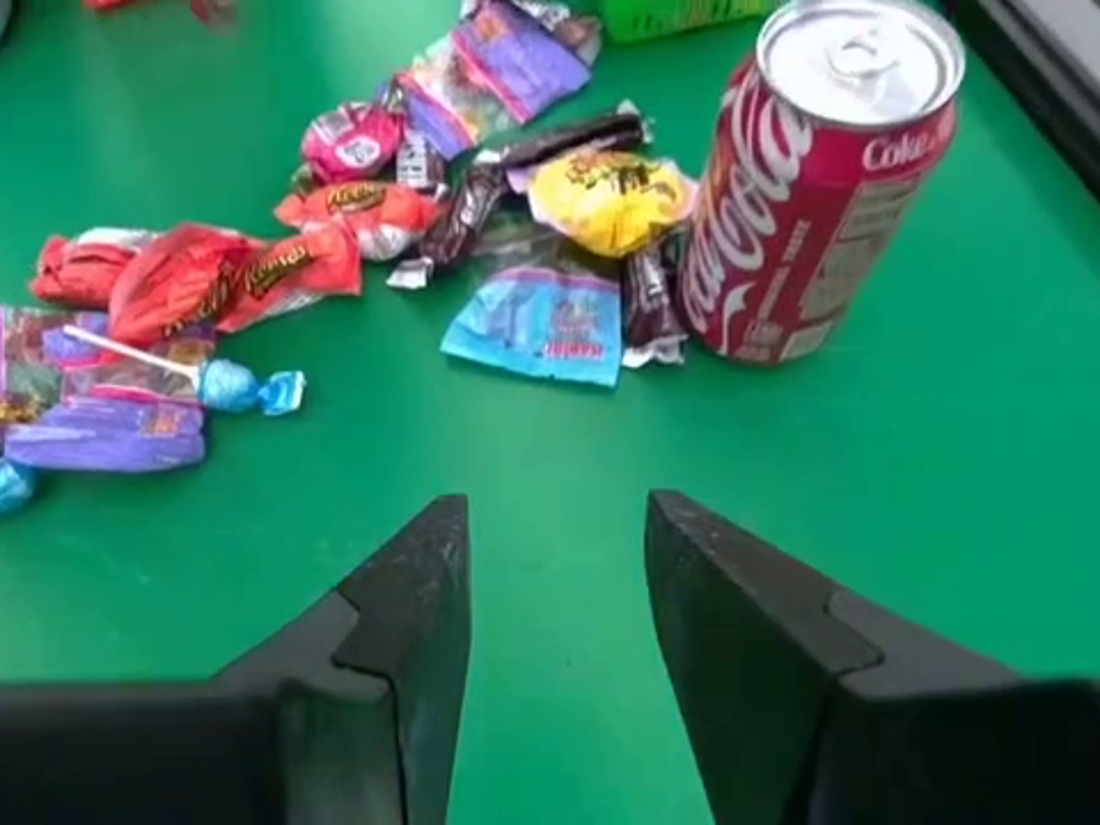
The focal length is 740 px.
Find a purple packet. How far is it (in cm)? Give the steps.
Pixel: (99, 434)
Endpoints: (104, 399), (104, 470)
Apparent size = 470 − 399 = 71 px
True size ≈ 2.8 cm
Depth = focal length × true size ÷ apparent size = 740 × 2.8 ÷ 71 = 29.2 cm
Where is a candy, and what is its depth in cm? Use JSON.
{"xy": [379, 209], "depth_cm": 32.5}
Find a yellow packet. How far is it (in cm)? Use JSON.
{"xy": [613, 195], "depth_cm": 29.4}
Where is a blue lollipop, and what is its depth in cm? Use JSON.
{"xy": [3, 484], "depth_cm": 28.4}
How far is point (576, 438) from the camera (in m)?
0.291
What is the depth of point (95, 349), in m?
0.295
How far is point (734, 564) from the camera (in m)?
0.079
